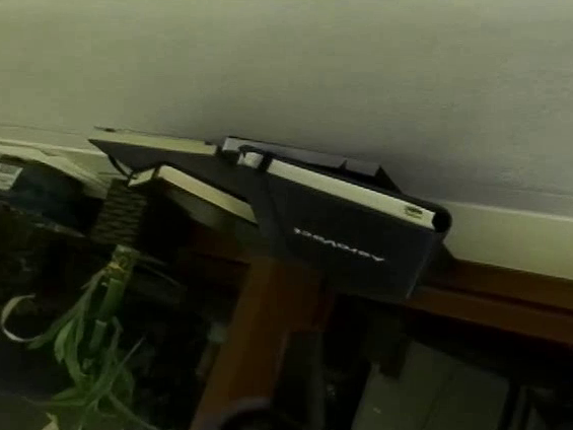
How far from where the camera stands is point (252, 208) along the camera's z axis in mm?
656

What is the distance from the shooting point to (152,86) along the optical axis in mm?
759

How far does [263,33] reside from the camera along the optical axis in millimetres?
700

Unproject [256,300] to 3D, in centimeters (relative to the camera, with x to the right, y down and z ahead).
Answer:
(-2.8, 8.3, 72.4)

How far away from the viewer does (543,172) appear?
0.494m

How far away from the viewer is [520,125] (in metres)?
0.515

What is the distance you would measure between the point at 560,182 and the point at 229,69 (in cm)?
34.1

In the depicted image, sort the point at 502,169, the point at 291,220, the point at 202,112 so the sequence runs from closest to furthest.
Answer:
1. the point at 502,169
2. the point at 291,220
3. the point at 202,112

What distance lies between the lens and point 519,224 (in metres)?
0.519

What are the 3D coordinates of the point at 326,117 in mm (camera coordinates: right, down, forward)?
(34, -80, 620)

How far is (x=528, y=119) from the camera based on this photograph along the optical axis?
51.4 centimetres

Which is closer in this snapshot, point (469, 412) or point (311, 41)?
point (311, 41)

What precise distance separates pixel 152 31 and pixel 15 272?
345 mm

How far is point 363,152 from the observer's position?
58.5 cm

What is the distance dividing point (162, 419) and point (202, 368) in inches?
2.78

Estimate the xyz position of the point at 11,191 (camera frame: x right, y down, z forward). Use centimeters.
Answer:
(-29.7, -2.4, 87.0)

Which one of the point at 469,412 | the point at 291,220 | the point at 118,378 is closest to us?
the point at 291,220

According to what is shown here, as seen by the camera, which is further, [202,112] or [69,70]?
[69,70]

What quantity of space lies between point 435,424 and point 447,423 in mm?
35

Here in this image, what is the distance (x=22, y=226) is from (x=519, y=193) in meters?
0.654

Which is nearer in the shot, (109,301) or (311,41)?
(311,41)

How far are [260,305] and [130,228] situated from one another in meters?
0.170

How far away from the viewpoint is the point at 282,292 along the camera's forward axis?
74.1 centimetres
